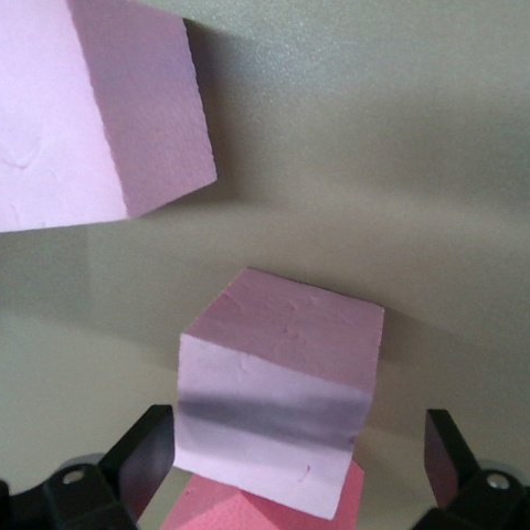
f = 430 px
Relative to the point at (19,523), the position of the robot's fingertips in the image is higher.
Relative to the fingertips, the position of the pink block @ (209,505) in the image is lower.
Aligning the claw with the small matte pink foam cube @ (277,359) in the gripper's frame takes 0.5 cm left and 3.6 cm up.
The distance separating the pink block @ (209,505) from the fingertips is 4.8 cm.
